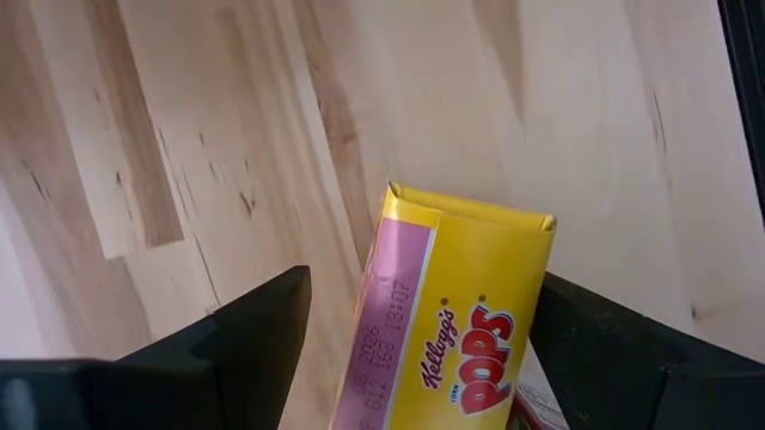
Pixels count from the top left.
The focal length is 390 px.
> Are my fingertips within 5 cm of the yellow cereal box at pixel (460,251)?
yes
